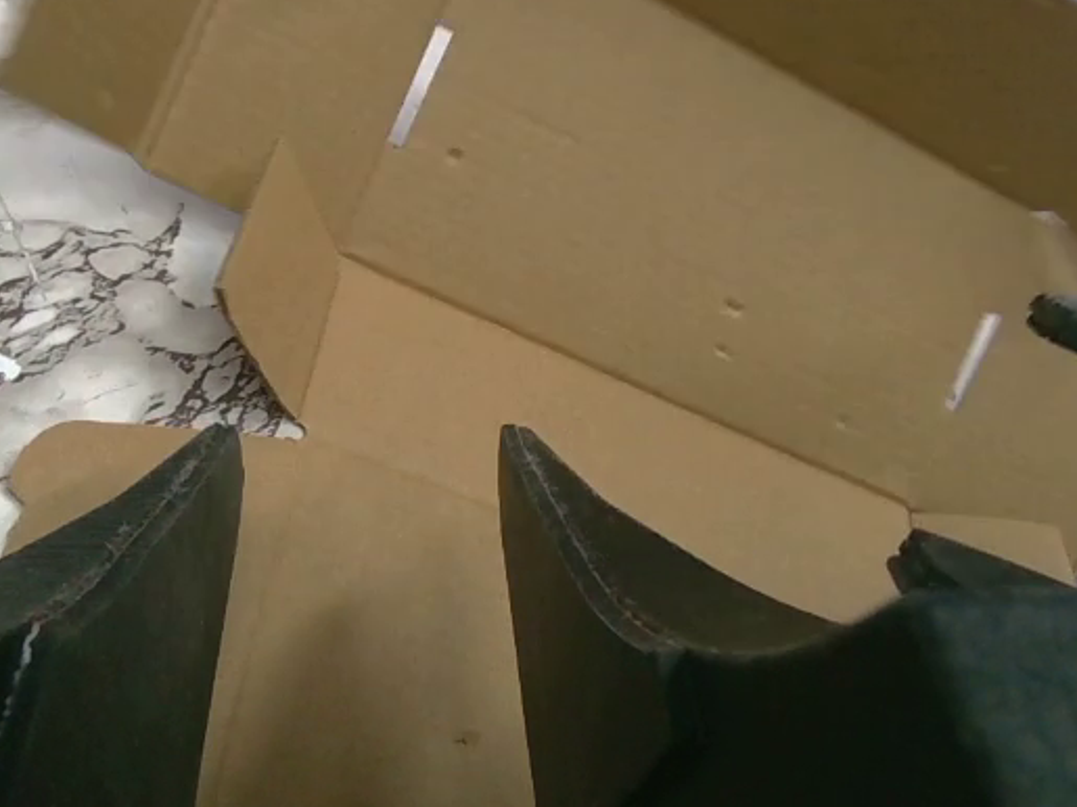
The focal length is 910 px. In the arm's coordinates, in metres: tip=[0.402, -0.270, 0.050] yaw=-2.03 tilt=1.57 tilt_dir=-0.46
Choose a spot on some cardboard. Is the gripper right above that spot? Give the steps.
Cardboard: pixel (693, 241)
Where the gripper would land: (297, 531)
Gap right in the image ≈ 0.086 m
Gap up in the image ≈ 0.083 m
Image right, in the arm's axes = (cos(yaw), sin(yaw)) = (cos(-2.03), sin(-2.03)) = (-0.443, -0.896)
Image up, in the arm's axes = (-sin(yaw), cos(yaw)) = (0.896, -0.443)
Move = gap right × image right + gap up × image up = 0.086 × (-0.443, -0.896) + 0.083 × (0.896, -0.443) = (0.036, -0.114) m
Target = tip + move = (0.402, -0.270) + (0.036, -0.114) = (0.438, -0.384) m
Length of the move = √(0.036² + (-0.114)²) = 0.120 m
Lined up (within 0.02 m)? 0.120 ≥ 0.02, so no
